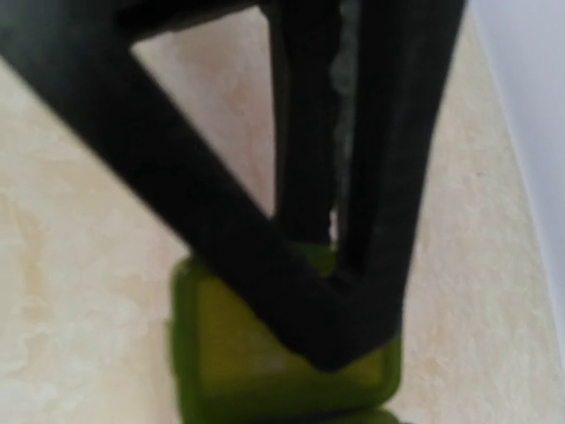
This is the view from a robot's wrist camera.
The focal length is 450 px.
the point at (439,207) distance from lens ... 13.9 inches
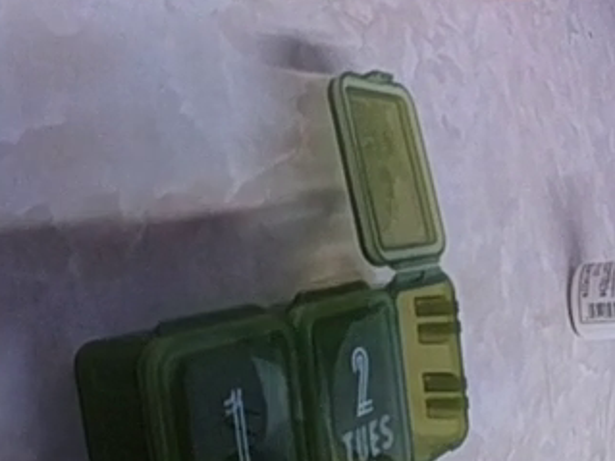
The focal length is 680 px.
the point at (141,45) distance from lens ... 4.6 inches
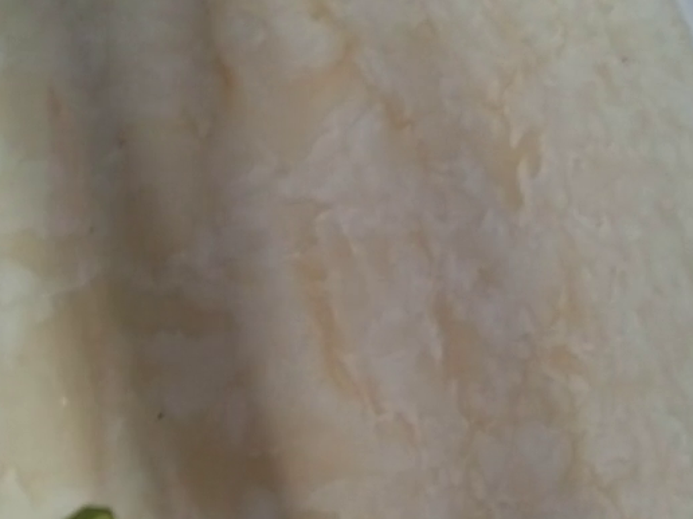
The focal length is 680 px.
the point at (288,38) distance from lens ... 10.4 inches
